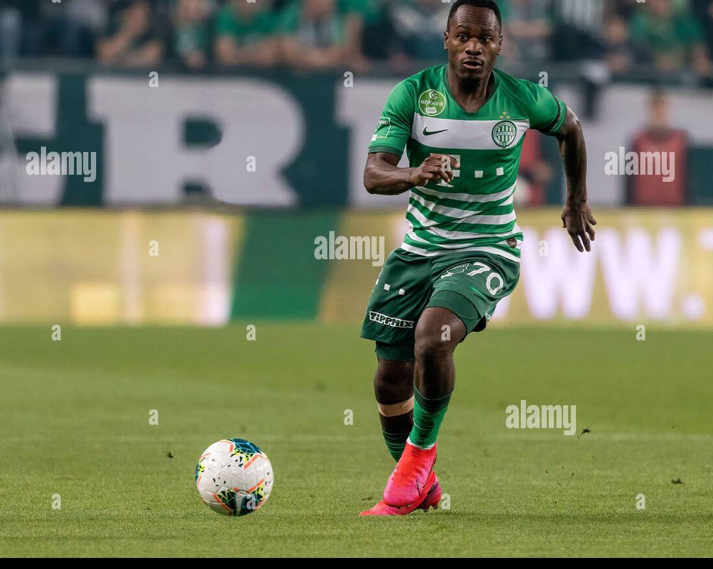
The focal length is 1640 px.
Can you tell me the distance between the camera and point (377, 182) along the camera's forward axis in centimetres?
665

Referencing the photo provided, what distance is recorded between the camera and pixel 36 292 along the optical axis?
1579 centimetres

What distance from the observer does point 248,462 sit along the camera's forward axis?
22.0ft

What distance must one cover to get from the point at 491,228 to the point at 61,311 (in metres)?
9.35

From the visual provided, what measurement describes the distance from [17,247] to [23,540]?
10013mm

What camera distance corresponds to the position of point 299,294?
632 inches

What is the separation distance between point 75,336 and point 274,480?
8.06 m

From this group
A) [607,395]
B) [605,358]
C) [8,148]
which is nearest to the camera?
[607,395]

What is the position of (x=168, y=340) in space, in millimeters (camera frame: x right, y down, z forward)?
(-1733, 512, 15112)

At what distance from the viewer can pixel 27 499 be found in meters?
7.26

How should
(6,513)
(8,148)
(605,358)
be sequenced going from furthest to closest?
(8,148) > (605,358) > (6,513)

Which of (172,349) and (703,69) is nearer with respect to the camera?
(172,349)

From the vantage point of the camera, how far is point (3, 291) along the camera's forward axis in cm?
1574

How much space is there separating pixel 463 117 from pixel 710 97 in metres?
10.7

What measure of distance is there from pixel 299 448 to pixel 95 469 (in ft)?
4.41

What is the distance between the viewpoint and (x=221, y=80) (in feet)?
55.3

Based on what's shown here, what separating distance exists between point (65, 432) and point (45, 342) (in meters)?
5.40

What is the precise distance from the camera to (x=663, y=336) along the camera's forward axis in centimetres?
1534

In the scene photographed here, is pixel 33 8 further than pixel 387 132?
Yes

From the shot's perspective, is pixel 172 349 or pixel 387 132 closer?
pixel 387 132

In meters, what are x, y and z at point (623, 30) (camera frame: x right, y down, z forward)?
(3.05, -2.90, 18.72)

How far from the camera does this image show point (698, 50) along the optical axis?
61.6 ft

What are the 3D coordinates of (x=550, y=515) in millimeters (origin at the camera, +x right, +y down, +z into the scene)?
(807, 962, 6839)
